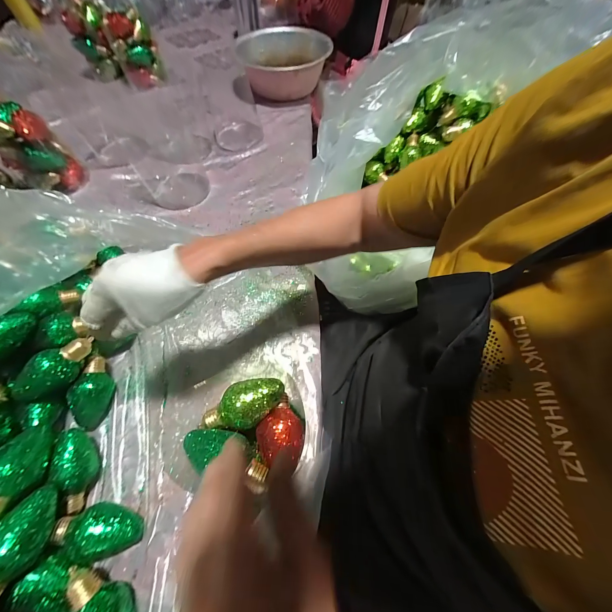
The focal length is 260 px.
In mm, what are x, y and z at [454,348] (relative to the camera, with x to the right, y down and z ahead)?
(90, 26, 160)

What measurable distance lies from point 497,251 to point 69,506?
1.723 feet

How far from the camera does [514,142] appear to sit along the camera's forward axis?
0.164m

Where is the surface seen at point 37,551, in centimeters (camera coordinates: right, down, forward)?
(-28.2, 25.7, 27.6)

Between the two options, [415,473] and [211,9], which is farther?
[211,9]

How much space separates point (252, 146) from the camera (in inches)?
27.27

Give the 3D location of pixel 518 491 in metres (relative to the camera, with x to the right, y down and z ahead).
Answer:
(0.114, 0.099, 0.141)

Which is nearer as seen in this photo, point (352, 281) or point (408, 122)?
point (352, 281)

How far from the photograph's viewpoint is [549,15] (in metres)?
0.418

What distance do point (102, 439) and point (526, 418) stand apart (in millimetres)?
484

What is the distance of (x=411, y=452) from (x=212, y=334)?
0.338 metres

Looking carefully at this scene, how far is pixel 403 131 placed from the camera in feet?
1.940

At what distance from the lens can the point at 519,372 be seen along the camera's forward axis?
0.513ft

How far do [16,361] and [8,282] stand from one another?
0.150 meters

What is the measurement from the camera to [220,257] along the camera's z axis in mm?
248

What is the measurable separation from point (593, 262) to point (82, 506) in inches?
21.32

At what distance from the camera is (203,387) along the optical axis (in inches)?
15.85

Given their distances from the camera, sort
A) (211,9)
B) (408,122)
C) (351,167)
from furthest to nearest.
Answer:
(211,9), (408,122), (351,167)

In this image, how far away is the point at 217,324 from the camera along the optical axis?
0.454m

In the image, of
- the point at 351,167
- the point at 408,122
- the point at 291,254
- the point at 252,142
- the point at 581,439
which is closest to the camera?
the point at 581,439

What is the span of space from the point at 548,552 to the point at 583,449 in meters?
0.053

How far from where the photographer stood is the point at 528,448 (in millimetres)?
144

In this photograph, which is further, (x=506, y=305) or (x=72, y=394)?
(x=72, y=394)
